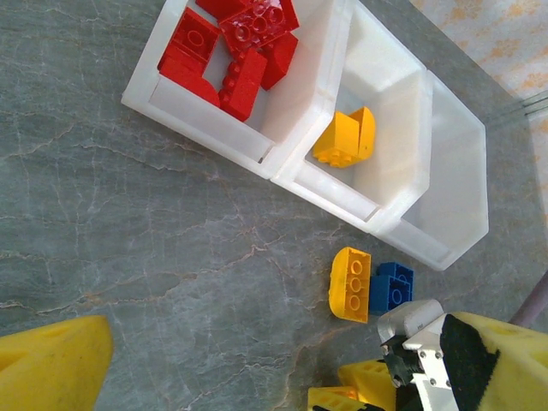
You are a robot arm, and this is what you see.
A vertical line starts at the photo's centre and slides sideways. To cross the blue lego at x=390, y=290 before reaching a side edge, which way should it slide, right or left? Right
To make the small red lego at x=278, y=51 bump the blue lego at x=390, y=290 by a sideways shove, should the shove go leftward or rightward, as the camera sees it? Rightward
